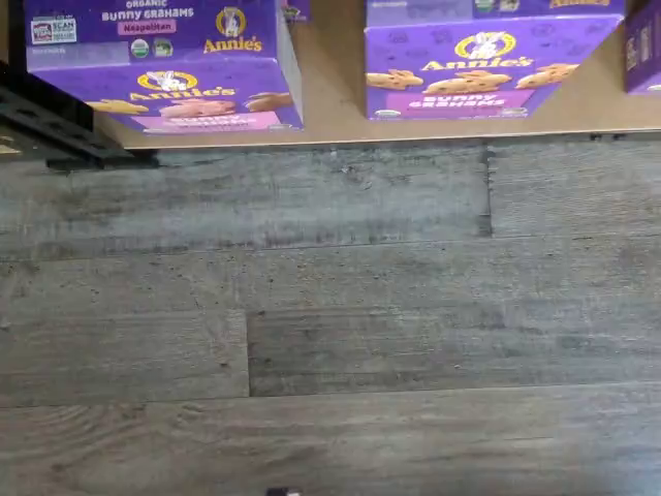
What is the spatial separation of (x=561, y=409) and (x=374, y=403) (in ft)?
0.570

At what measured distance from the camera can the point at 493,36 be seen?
35.2 cm

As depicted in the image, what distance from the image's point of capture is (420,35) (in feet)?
1.144

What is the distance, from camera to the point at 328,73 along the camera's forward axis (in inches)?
21.15

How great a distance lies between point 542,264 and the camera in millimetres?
591

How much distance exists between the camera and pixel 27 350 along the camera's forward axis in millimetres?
611

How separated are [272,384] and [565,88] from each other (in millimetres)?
374

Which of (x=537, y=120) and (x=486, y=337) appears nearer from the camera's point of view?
(x=537, y=120)

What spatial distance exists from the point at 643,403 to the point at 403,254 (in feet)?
0.855

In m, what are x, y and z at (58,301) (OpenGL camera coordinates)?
(-0.274, -0.041, -0.612)

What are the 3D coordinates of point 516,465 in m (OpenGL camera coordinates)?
(0.165, -0.192, -0.583)

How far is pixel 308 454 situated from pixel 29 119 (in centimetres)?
37.3

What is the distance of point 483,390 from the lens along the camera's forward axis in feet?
1.929

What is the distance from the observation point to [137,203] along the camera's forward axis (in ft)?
2.012

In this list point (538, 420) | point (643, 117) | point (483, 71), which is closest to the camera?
point (483, 71)

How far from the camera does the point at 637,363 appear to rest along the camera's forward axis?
58.3cm

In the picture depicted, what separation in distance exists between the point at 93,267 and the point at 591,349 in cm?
48.3

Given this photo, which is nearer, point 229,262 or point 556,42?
point 556,42

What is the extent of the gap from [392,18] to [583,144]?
33.0 centimetres

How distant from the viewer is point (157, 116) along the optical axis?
452mm

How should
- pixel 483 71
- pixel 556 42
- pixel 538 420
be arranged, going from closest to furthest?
pixel 556 42 < pixel 483 71 < pixel 538 420

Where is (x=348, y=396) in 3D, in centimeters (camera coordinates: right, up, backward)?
(0.9, -13.1, -59.5)
